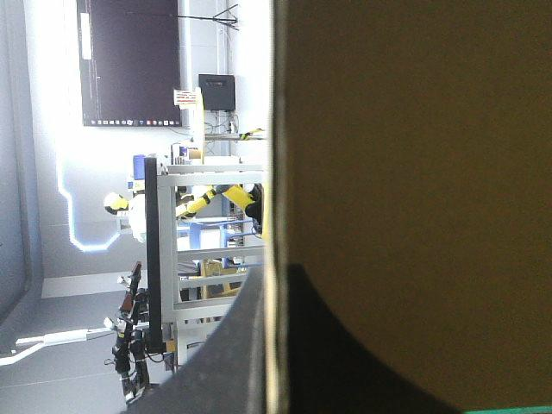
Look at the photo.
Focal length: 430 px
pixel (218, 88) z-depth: 20.5 feet.
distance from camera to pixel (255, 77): 16.7 feet.
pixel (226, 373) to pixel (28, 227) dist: 22.7 feet.
